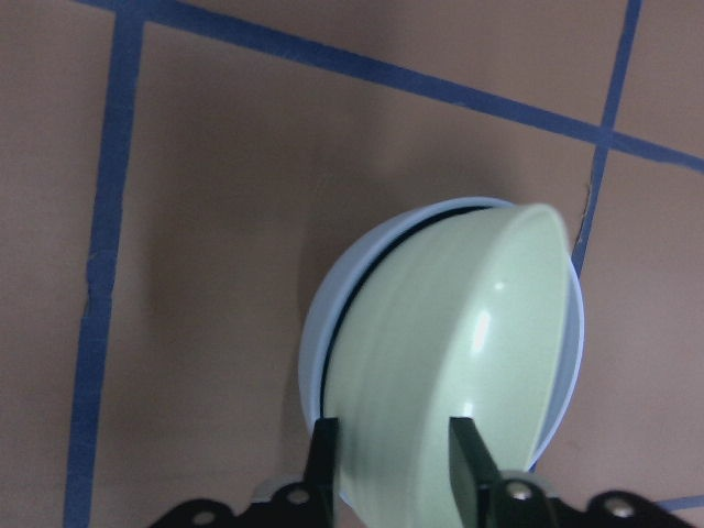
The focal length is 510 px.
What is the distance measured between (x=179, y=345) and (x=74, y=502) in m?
0.078

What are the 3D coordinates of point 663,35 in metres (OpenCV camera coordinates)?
(0.174, -0.130, 0.286)

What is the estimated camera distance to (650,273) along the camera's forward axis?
319 millimetres

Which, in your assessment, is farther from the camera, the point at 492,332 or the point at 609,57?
the point at 609,57

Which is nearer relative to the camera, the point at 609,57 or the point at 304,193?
the point at 304,193

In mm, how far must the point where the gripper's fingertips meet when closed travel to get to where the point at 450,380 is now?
68

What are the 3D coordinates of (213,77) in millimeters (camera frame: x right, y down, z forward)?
(-55, -74, 201)

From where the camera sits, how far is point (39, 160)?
184mm

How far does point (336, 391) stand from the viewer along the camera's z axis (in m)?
0.158

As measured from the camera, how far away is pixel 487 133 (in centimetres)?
25.4

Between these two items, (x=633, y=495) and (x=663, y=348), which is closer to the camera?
(x=633, y=495)

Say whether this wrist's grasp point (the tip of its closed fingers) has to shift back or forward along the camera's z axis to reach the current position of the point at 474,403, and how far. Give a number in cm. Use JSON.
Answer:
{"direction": "forward", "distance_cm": 6.2}

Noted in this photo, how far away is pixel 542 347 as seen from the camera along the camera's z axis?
0.718 feet

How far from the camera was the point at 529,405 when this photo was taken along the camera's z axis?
8.83 inches

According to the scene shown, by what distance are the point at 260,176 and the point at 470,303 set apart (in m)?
0.114

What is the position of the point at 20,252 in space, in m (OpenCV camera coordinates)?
(-0.123, -0.005, 0.187)

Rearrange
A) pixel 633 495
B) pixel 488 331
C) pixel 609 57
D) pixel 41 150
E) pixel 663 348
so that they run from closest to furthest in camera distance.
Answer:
pixel 633 495 < pixel 41 150 < pixel 488 331 < pixel 609 57 < pixel 663 348

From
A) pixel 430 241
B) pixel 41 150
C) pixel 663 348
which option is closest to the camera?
pixel 430 241

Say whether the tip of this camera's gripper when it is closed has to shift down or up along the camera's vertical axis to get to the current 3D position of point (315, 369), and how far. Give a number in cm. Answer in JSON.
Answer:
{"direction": "up", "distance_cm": 2.3}

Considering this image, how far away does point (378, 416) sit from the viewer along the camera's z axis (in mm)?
144

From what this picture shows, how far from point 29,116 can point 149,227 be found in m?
0.055

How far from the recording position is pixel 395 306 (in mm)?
151

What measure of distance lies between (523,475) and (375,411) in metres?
0.042

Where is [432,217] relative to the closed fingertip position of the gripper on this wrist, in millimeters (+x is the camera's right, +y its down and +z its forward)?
(16, -75, 25)

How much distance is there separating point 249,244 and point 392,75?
0.325 feet

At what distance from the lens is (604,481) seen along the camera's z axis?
1.115ft

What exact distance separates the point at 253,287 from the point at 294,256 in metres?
0.022
